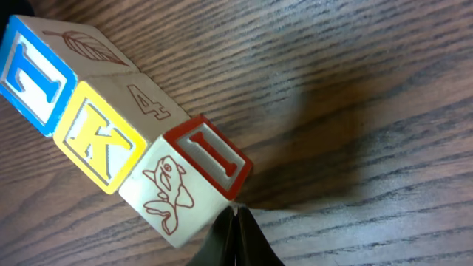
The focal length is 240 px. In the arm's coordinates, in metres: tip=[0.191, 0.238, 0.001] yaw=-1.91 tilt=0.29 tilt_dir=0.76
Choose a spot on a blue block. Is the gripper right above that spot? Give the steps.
Blue block: pixel (38, 80)
Where the gripper would land: (241, 203)
Gap right in the image ≈ -0.063 m
Gap up in the image ≈ 0.054 m
Image right, in the arm's axes = (cos(yaw), sin(yaw)) = (cos(-1.91), sin(-1.91)) = (-0.333, -0.943)
Image up, in the arm's axes = (-sin(yaw), cos(yaw)) = (0.943, -0.333)
Move = gap right · image right + gap up · image up = -0.063 · (-0.333, -0.943) + 0.054 · (0.943, -0.333) = (0.072, 0.041) m
Target = tip + move = (0.191, 0.238) + (0.072, 0.041) = (0.263, 0.279) m
Length of the move = √(0.072² + 0.041²) = 0.083 m
Lined up (within 0.02 m)? 0.083 ≥ 0.02, so no
